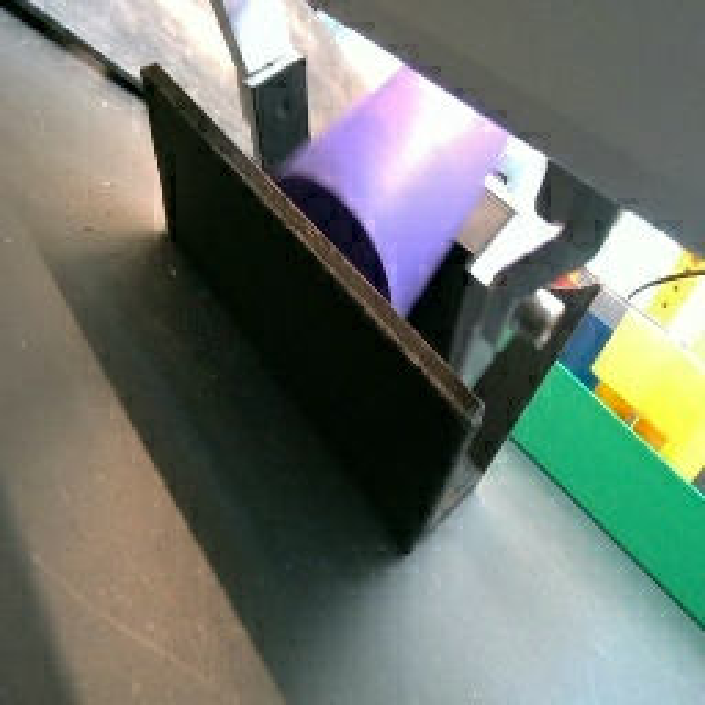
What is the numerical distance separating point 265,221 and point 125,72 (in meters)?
0.25

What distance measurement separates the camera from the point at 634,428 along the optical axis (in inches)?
11.36

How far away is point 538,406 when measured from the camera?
290 millimetres

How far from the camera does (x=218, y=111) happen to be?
13.97 inches

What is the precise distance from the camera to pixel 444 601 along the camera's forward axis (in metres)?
0.10

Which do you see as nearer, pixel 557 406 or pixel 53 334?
pixel 53 334

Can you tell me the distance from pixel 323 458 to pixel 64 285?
0.07 metres

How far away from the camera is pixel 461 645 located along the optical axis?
0.10m

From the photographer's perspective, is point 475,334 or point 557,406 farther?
point 557,406

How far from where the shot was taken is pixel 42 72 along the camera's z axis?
0.637 ft

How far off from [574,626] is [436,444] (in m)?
0.10

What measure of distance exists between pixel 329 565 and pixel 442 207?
8.5 centimetres

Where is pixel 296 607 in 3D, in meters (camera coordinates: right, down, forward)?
(-0.008, 0.033, 0.074)

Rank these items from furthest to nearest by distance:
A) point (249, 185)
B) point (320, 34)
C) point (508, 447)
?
1. point (320, 34)
2. point (508, 447)
3. point (249, 185)

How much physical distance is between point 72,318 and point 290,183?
61 millimetres

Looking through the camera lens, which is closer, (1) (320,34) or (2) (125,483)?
(2) (125,483)

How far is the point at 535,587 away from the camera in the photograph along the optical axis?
0.14 meters

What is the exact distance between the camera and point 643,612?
8.14 inches

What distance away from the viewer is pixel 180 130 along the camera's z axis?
0.387 feet

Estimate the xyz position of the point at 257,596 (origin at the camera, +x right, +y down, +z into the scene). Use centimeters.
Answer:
(-1.4, 3.0, 7.0)

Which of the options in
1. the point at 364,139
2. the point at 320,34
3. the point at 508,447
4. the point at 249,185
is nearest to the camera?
the point at 249,185

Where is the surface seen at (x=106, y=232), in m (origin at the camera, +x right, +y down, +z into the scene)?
(-0.070, -0.026, 0.125)

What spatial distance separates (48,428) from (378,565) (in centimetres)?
6.8
